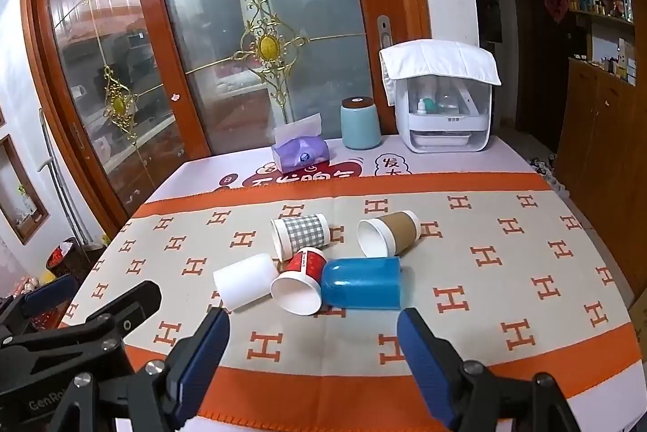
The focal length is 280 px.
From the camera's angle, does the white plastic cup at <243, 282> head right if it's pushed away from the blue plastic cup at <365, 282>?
no
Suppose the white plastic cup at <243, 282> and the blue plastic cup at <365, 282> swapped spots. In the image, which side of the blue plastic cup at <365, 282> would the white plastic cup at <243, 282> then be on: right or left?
right
